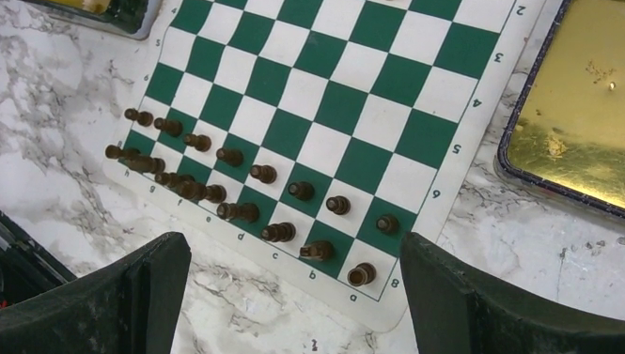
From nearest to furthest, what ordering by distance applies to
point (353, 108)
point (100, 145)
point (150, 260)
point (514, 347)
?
point (514, 347), point (150, 260), point (353, 108), point (100, 145)

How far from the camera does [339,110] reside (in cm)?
34.2

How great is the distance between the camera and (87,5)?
1.450 ft

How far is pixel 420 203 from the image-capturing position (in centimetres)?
31.1

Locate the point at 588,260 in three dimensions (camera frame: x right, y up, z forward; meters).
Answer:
(0.185, -0.056, 0.271)

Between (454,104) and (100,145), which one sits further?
(100,145)

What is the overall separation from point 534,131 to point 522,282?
0.105m

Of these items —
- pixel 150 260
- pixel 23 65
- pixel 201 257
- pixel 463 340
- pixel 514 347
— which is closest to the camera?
pixel 514 347

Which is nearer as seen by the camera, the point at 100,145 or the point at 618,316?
the point at 618,316

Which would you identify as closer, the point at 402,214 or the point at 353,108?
the point at 402,214

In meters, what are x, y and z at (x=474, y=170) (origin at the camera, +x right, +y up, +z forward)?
(0.119, 0.005, 0.302)

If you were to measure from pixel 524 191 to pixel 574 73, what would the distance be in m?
0.087

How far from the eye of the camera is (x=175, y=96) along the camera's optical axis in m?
0.403

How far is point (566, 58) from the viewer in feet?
0.936

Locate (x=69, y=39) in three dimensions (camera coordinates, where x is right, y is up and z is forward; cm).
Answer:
(-28.1, 15.8, 46.8)

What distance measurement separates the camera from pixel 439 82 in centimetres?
31.7

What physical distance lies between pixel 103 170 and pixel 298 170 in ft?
0.730

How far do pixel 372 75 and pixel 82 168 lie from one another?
0.325 meters

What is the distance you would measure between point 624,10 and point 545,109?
0.080 metres

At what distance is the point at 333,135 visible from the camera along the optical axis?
0.341 meters

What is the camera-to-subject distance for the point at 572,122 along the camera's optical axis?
0.916 feet

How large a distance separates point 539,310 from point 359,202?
0.827ft

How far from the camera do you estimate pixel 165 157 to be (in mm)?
400
